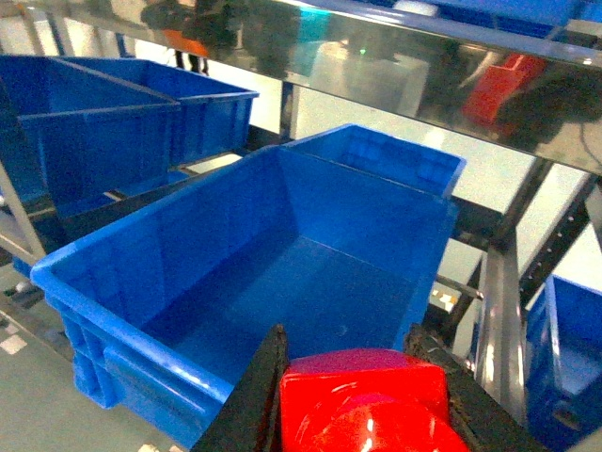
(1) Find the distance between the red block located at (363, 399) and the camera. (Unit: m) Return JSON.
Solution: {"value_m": 0.07}
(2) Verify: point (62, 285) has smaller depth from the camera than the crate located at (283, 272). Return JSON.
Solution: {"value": true}
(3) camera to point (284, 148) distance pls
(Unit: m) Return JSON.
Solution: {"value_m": 0.66}
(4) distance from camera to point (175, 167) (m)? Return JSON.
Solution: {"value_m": 0.93}
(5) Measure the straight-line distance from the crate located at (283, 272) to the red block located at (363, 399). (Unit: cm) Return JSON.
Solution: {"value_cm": 56}
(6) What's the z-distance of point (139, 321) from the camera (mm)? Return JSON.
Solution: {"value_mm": 468}
